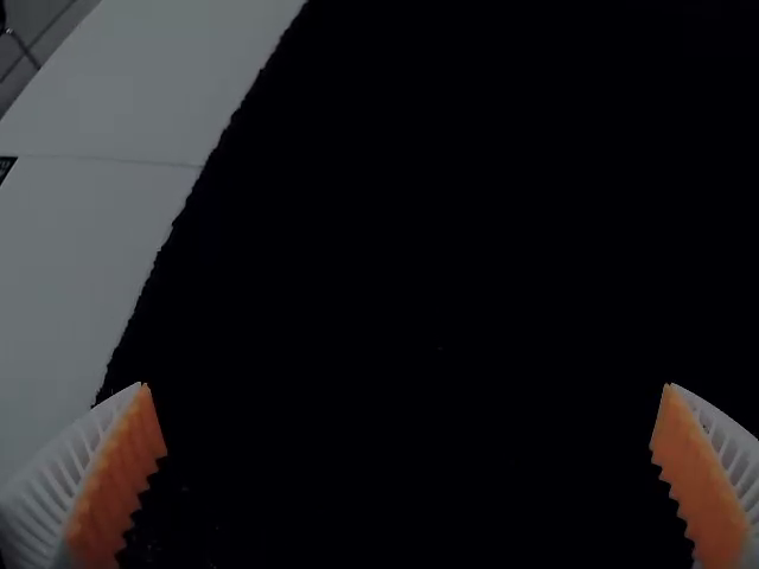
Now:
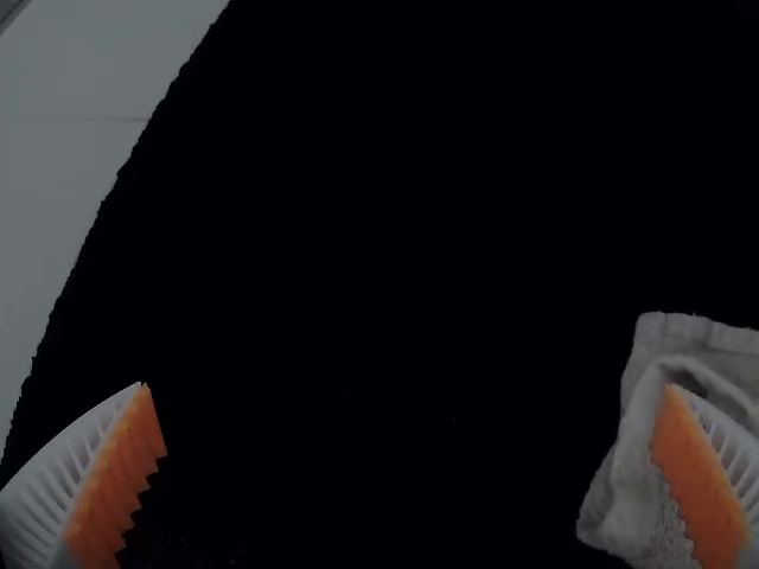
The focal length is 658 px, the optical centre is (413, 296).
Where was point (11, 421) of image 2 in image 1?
hidden
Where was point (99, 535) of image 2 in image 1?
on the gripper
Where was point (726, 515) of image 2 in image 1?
on the gripper
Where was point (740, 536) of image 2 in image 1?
on the gripper
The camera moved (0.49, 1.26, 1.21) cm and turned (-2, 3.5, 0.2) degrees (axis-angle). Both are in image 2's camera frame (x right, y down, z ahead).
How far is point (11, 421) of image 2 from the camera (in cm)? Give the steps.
Same point in image 1: hidden, so can't triangulate
Estimated depth: about 21.0 cm
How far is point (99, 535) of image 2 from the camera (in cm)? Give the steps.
Same point in image 1: it moves with the camera, so can't triangulate
Estimated depth: about 9.1 cm
